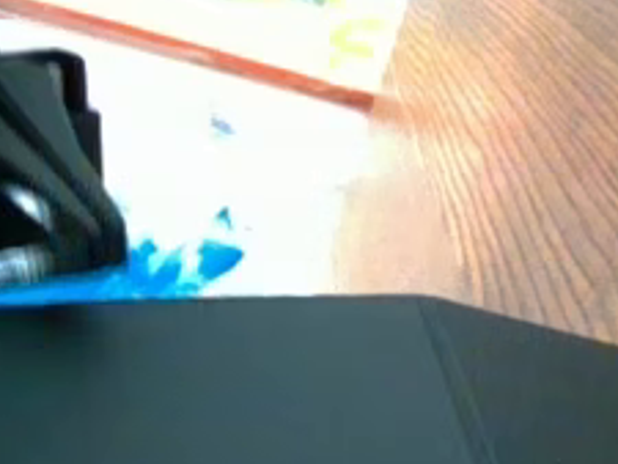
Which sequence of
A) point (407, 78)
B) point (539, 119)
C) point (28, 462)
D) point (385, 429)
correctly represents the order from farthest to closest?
point (407, 78)
point (539, 119)
point (385, 429)
point (28, 462)

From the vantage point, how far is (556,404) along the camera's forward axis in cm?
22.9

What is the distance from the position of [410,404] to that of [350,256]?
641mm

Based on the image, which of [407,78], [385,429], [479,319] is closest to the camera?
[385,429]

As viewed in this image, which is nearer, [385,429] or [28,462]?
[28,462]

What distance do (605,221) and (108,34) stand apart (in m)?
0.715

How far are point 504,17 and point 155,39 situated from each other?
497 millimetres

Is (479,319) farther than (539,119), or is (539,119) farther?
(539,119)

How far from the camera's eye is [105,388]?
0.676ft

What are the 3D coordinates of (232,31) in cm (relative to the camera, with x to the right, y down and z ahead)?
(-8.0, -20.6, 94.6)

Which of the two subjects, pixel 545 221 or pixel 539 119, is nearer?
pixel 545 221

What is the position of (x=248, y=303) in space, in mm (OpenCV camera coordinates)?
(-17, 21, 254)

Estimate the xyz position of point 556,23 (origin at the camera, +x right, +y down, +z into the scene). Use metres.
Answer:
(0.123, -0.103, 0.456)

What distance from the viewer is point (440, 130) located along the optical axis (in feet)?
2.056

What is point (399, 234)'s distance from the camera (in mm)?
672

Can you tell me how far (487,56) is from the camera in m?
0.559

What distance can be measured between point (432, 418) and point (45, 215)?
0.111m

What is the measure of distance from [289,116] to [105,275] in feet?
2.501

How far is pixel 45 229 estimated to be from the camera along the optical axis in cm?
23.2

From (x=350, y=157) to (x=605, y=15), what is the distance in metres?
0.605

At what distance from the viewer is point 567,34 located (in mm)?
435

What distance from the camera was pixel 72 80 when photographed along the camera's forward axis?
30.6 cm

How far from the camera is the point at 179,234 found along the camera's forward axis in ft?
3.433
